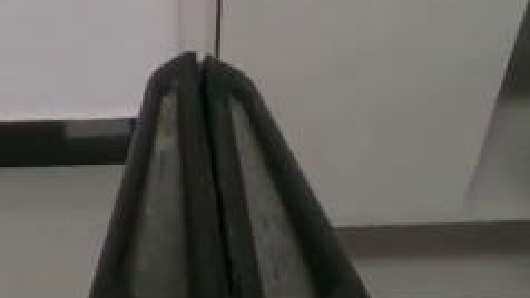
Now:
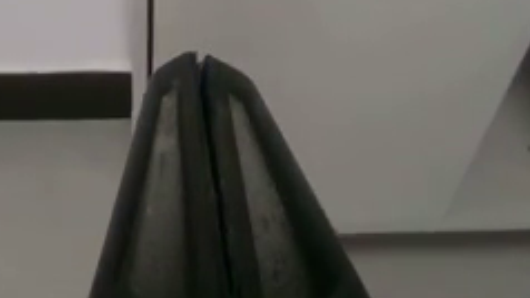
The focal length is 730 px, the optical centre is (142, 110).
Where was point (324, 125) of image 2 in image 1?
[362, 117]
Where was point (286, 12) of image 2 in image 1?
[330, 17]
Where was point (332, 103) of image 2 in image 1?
[368, 97]
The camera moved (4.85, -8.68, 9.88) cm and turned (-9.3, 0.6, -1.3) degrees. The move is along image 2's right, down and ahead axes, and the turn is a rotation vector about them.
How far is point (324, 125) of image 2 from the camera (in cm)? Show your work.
Same point in image 1: (362, 117)
Lens distortion: small
With the camera's turn undone = (362, 117) rotated by (9.3, -0.6, 1.3) degrees = (357, 3)
Parallax in y = 3 − 125 = -122 px
Pixels from centre = 3 − 110 = -107 px
Depth = (focal length × move down − pixels from centre × move ahead) / parallax = (730 × (-8.68) − (-107) × 9.88) / (-122) = (-6336.4 − (-1057.16)) / (-122) = -5279.24 / (-122) = 43.3 cm
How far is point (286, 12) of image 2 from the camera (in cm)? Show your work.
Same point in image 1: (330, 17)
Lens distortion: small
With the camera's turn undone = (330, 17) rotated by (9.3, -0.6, 1.3) degrees = (332, -102)
Parallax in y = -102 − 12 = -114 px
Pixels from centre = -102 − 110 = -212 px
Depth = (focal length × move down − pixels from centre × move ahead) / parallax = (730 × (-8.68) − (-212) × 9.88) / (-114) = (-6336.4 − (-2094.56)) / (-114) = -4241.84 / (-114) = 37.2 cm
